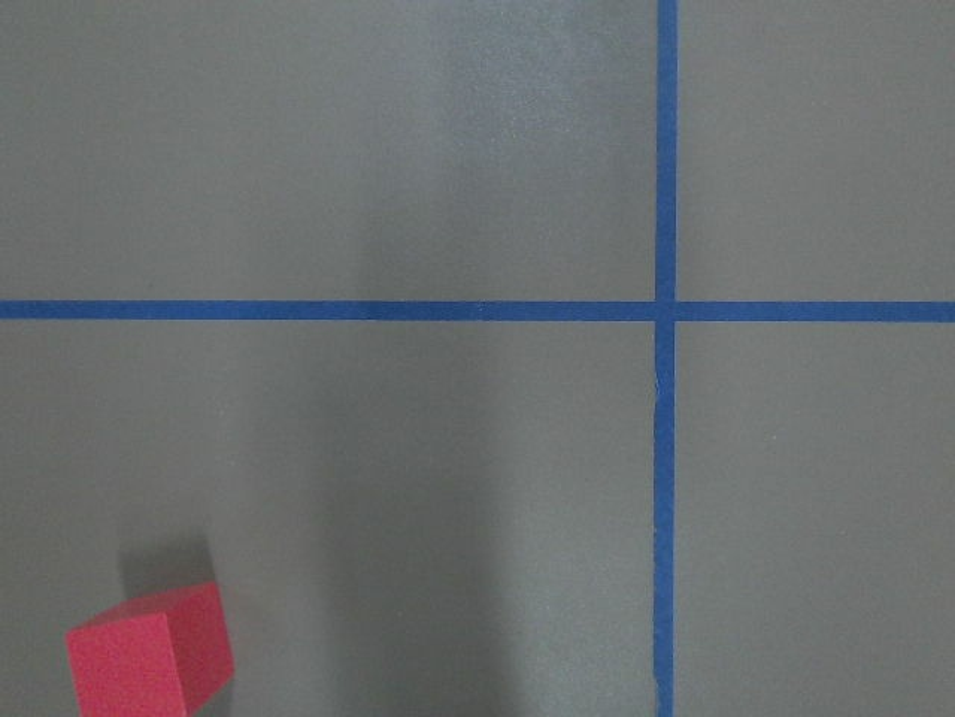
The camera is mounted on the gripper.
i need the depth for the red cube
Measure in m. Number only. 0.310
